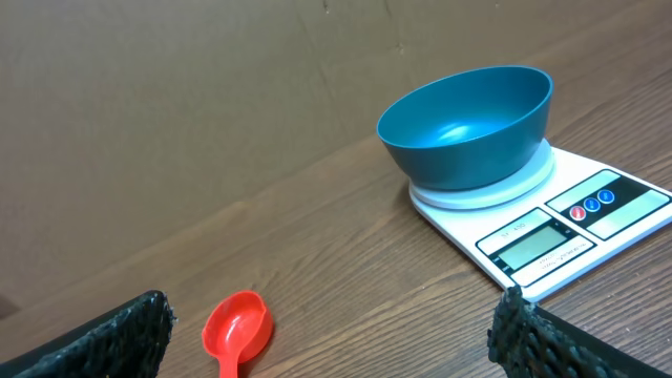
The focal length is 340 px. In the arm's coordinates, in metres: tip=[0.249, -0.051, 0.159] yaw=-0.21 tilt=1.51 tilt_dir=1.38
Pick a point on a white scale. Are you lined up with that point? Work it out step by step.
White scale: pixel (540, 225)
Spot straight below the gripper: below the picture
Gap right in the picture ≈ 0.125 m
Gap up in the picture ≈ 0.163 m
Picture right, in the arm's axes = (cos(yaw), sin(yaw)) = (cos(-0.21), sin(-0.21)) = (0.978, -0.208)
Picture up, in the arm's axes = (-sin(yaw), cos(yaw)) = (0.208, 0.978)
Move = gap right × picture right + gap up × picture up = 0.125 × (0.978, -0.208) + 0.163 × (0.208, 0.978) = (0.156, 0.133) m
Goal = tip + move = (0.249, -0.051) + (0.156, 0.133) = (0.405, 0.082) m
Length of the move = √(0.156² + 0.133²) = 0.205 m
Lined up (within 0.02 m)? 0.205 ≥ 0.02, so no
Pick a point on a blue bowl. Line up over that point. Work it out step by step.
Blue bowl: pixel (463, 129)
Spot straight below the gripper: below the picture
Gap right in the picture ≈ 0.118 m
Gap up in the picture ≈ 0.323 m
Picture right, in the arm's axes = (cos(yaw), sin(yaw)) = (cos(-0.21), sin(-0.21)) = (0.978, -0.208)
Picture up, in the arm's axes = (-sin(yaw), cos(yaw)) = (0.208, 0.978)
Move = gap right × picture right + gap up × picture up = 0.118 × (0.978, -0.208) + 0.323 × (0.208, 0.978) = (0.183, 0.291) m
Goal = tip + move = (0.249, -0.051) + (0.183, 0.291) = (0.432, 0.240) m
Length of the move = √(0.183² + 0.291²) = 0.344 m
Already lined up (within 0.02 m)? 0.344 ≥ 0.02, so no
